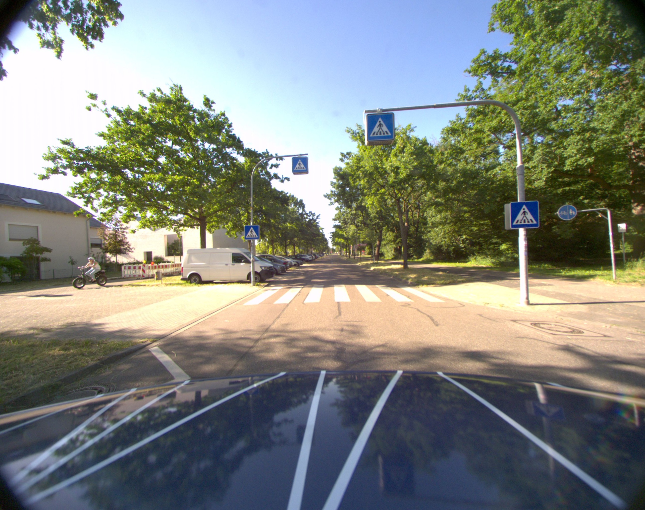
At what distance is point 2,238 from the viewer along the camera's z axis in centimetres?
1980

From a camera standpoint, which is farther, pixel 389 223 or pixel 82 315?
pixel 389 223

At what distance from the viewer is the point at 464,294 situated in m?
8.82

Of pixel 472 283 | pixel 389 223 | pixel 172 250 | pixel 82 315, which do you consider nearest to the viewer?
pixel 82 315

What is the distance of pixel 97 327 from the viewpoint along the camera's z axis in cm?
588

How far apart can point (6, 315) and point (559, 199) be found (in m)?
28.3

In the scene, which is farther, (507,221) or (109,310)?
(109,310)

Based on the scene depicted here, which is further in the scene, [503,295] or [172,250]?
[172,250]

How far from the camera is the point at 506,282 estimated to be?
1069 cm

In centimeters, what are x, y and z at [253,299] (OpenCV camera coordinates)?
(-280, 166, 906)

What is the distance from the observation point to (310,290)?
10394 mm

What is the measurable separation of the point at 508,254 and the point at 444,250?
684 cm

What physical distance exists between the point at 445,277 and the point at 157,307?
1346 centimetres

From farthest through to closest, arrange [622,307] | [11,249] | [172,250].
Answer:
[172,250] > [11,249] > [622,307]

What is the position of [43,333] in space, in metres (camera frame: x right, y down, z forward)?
(-6.71, 1.82, 5.43)

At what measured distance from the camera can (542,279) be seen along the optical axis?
1101cm

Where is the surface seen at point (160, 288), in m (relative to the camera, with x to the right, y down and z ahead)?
(-8.82, 1.66, 12.23)

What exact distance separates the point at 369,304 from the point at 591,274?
12.0m

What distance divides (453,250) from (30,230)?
1689 inches

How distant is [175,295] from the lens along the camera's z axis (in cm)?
1019

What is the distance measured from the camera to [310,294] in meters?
9.52

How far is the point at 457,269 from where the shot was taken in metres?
17.5

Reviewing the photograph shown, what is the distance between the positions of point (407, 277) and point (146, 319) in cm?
1265
